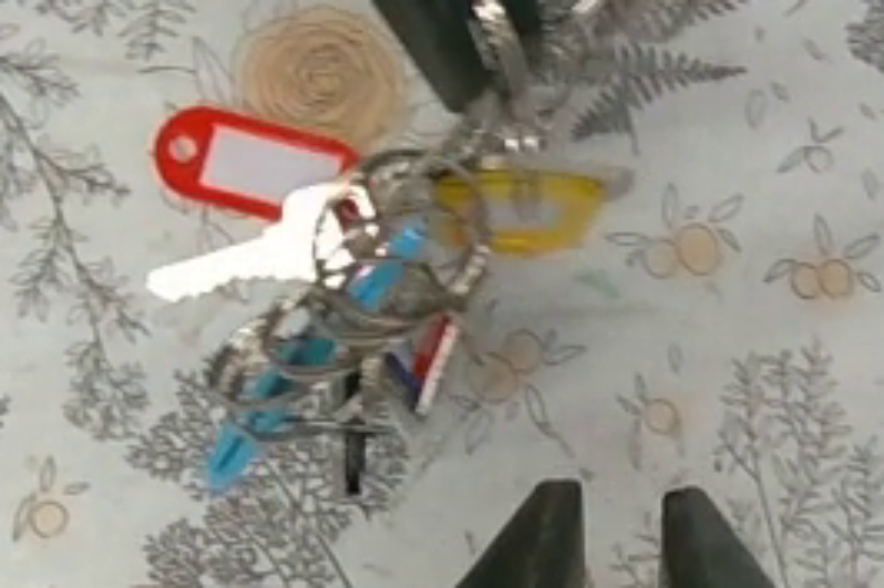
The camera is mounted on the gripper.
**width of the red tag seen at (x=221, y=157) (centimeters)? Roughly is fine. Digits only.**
2

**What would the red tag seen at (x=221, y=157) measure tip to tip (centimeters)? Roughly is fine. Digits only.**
4

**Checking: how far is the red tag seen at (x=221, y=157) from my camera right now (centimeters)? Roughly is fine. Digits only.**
30

